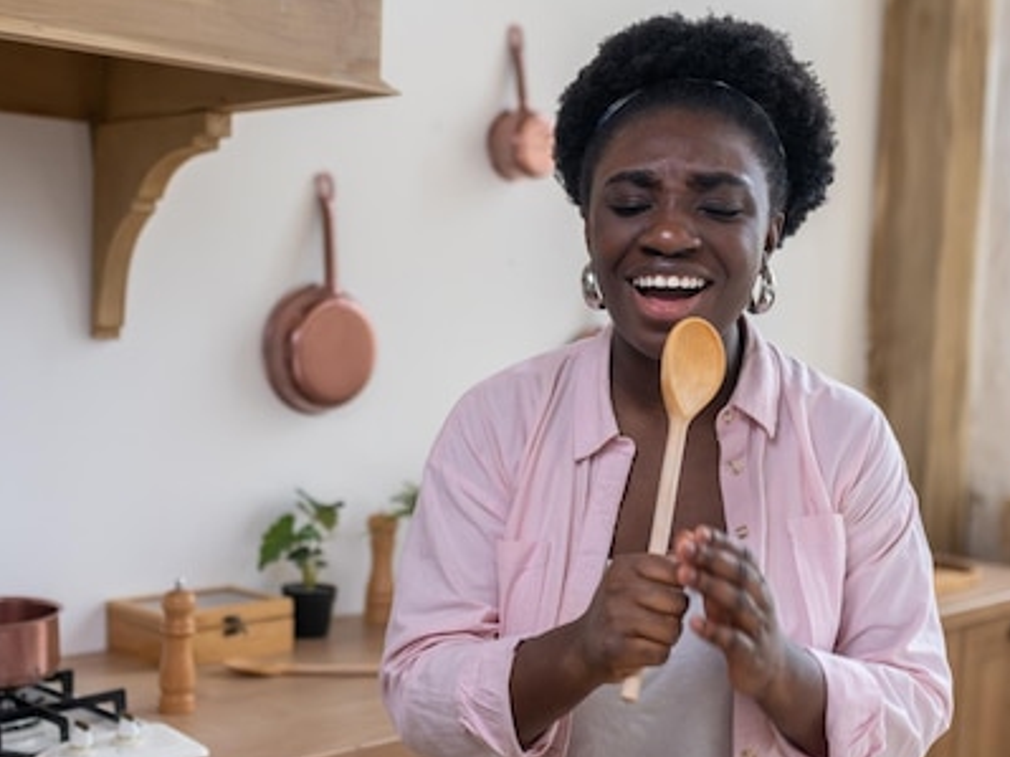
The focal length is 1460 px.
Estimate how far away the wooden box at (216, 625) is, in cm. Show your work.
Opposite edges: (105, 630), (293, 623)
Physical size ~ 26.5 cm
Size in pixels = sqrt((293 - 105)**2 + (630 - 623)**2) = 188 px
Depth = focal length * physical size / size in pixels = 1460 * 26.5 / 188 = 205.8 cm
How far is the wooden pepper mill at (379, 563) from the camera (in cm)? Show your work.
Opposite edges: (383, 511), (378, 629)
Physical size ~ 18.9 cm
Size in pixels = sqrt((383 - 378)**2 + (629 - 511)**2) = 118 px
Depth = focal length * physical size / size in pixels = 1460 * 18.9 / 118 = 233.8 cm
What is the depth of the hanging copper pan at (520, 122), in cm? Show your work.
Opposite edges: (520, 26), (519, 181)
Physical size ~ 26.5 cm
Size in pixels = sqrt((520 - 519)**2 + (181 - 26)**2) = 155 px
Depth = focal length * physical size / size in pixels = 1460 * 26.5 / 155 = 249.6 cm
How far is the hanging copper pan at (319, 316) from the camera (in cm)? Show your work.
Opposite edges: (313, 179), (368, 383)
Physical size ~ 32.6 cm
Size in pixels = sqrt((368 - 313)**2 + (383 - 179)**2) = 211 px
Depth = focal length * physical size / size in pixels = 1460 * 32.6 / 211 = 225.6 cm
